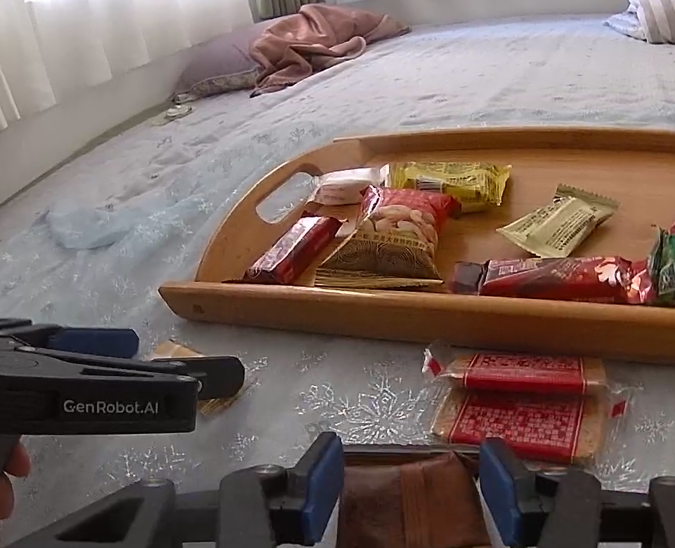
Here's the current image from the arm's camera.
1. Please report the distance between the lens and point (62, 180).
About 94.0 cm
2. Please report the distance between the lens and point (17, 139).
About 97.3 cm
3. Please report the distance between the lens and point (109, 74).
About 113.7 cm
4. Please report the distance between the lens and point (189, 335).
About 30.7 cm
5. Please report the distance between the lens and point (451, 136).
About 43.4 cm
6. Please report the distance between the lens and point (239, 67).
About 120.3 cm
